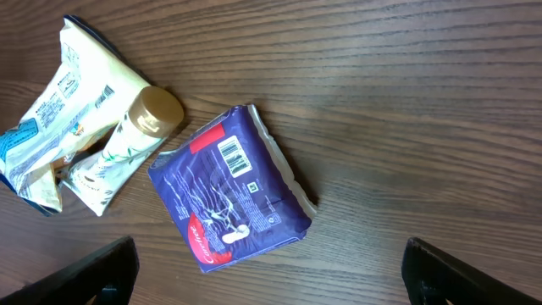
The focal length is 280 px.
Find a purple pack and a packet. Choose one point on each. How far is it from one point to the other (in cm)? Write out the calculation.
Purple pack: at (241, 210), depth ≈ 24.2 cm
Packet: at (80, 107), depth ≈ 30.5 cm
Offset across the image ≈ 21.3 cm
Depth offset = 30.5 - 24.2 = 6.3 cm
Straight-line distance = √(offset across the image² + depth offset²) = √(21.3² + 6.3²) = 22.2 cm
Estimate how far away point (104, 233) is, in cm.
39.5
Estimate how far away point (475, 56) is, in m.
0.211
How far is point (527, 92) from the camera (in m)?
0.206
